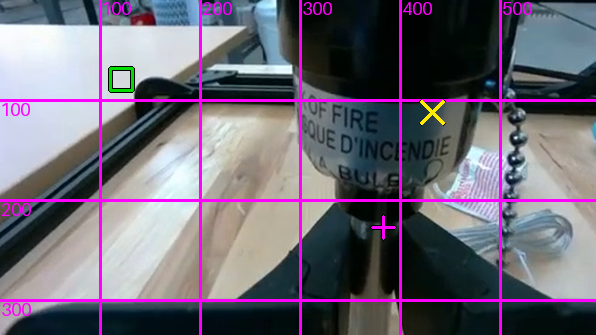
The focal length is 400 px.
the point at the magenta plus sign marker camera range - 0.085 m
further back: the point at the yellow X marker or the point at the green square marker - The point at the green square marker
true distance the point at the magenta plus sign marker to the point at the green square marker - 0.654 m
